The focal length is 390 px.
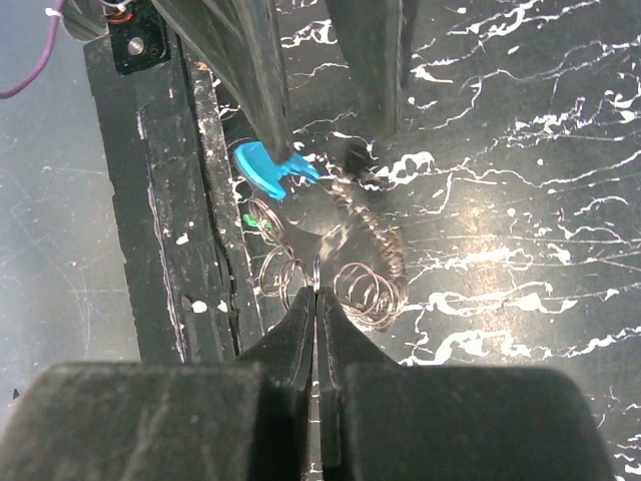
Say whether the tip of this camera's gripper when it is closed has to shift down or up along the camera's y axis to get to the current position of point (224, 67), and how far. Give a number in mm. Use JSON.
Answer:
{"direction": "up", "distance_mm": 80}

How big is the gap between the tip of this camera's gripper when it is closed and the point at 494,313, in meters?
0.255

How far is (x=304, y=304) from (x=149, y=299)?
376mm

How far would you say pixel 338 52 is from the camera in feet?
1.267

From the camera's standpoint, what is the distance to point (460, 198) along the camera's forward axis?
35.6 cm

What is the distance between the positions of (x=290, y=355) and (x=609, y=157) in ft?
1.177

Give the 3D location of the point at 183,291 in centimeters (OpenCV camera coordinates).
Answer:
(-15.2, 5.2, 43.4)

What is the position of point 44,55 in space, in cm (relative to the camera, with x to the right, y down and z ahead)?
(-34.3, -23.4, 48.2)

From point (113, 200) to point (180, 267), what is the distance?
11.8cm

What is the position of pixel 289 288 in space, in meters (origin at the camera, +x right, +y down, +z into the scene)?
(-0.032, 0.044, 0.400)

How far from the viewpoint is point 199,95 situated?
435 millimetres

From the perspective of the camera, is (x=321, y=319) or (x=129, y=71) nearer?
(x=321, y=319)

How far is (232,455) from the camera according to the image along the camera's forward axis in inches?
1.14

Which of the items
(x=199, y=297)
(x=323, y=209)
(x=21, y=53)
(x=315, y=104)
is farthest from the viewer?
(x=21, y=53)

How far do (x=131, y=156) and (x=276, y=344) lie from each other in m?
0.435

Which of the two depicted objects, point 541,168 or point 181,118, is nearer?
point 541,168

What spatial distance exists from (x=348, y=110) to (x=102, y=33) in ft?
1.052

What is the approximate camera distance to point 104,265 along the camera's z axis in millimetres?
461

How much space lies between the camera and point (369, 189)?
378mm

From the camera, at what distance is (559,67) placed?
334 mm

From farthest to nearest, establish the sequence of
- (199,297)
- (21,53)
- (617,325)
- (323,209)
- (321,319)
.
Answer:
(21,53) > (199,297) > (617,325) > (323,209) > (321,319)

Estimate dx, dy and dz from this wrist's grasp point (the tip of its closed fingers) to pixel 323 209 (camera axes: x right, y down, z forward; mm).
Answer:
(3, -44, 130)

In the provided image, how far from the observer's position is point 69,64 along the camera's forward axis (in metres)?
0.477

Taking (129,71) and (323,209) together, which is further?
(129,71)

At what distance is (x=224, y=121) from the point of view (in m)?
0.420

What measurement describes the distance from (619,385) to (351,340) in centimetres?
34.5

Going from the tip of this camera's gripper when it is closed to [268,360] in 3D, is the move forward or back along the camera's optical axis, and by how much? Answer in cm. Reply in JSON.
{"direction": "back", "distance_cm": 6.9}
